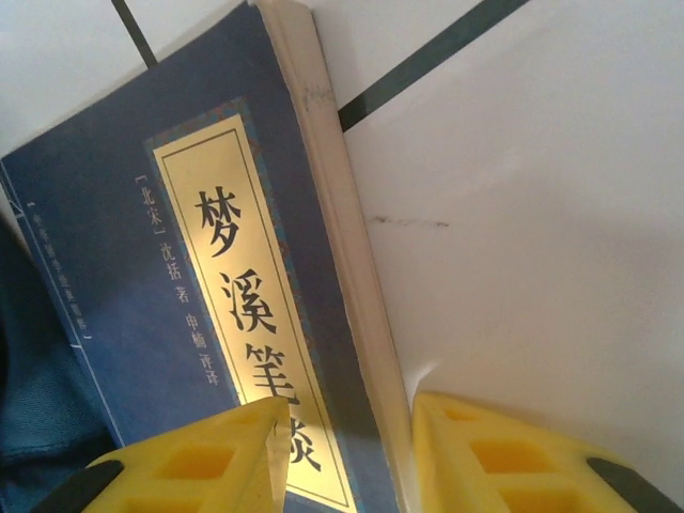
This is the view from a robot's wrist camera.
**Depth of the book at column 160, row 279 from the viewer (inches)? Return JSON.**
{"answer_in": 4.3}

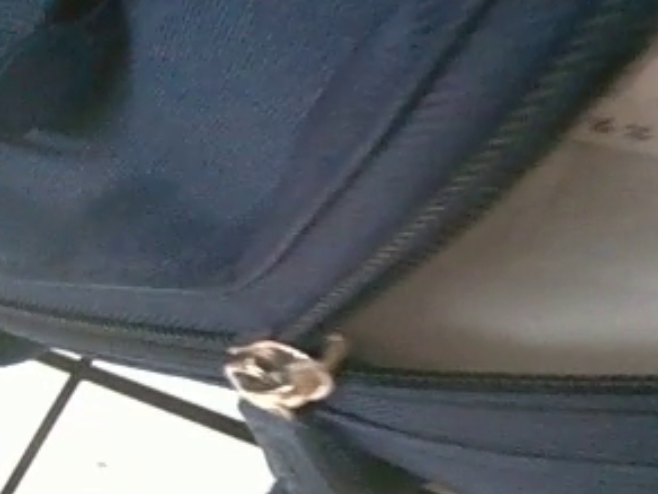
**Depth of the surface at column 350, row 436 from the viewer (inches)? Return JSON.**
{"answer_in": 4.6}

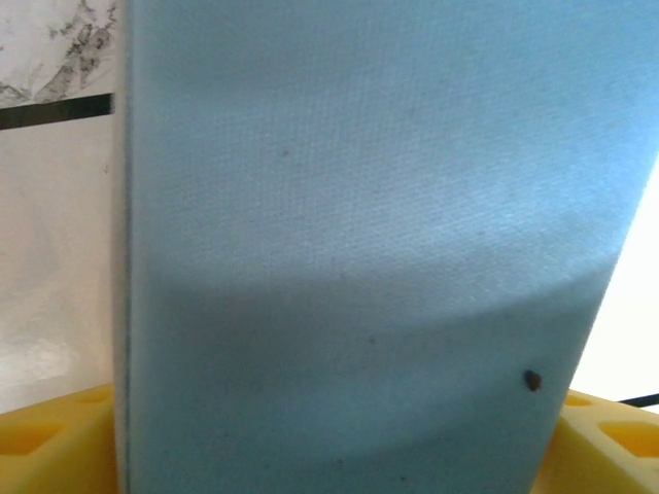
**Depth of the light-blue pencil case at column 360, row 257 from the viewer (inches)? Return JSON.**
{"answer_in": 2.1}

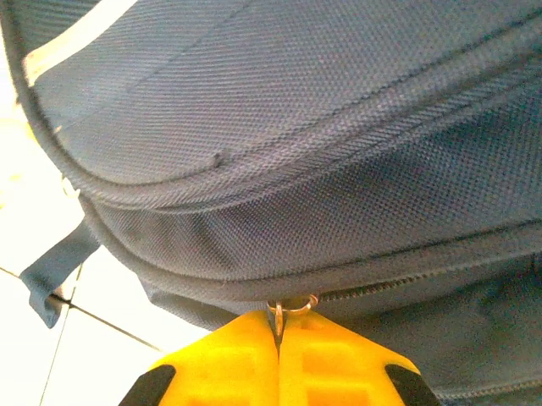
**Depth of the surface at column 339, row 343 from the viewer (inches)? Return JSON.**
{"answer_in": 2.8}

